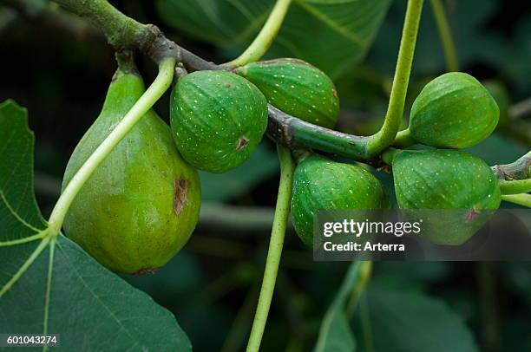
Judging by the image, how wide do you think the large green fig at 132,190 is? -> About 5.1 cm
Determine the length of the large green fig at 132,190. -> About 7.3 cm
